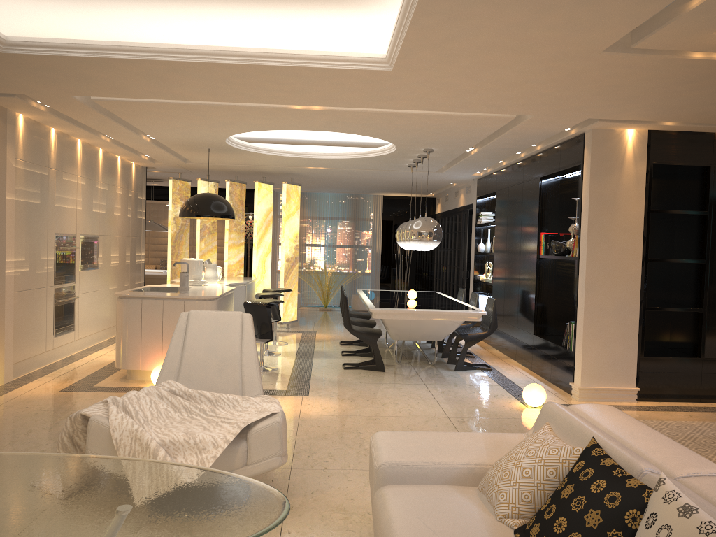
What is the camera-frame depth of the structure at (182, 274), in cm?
681.8
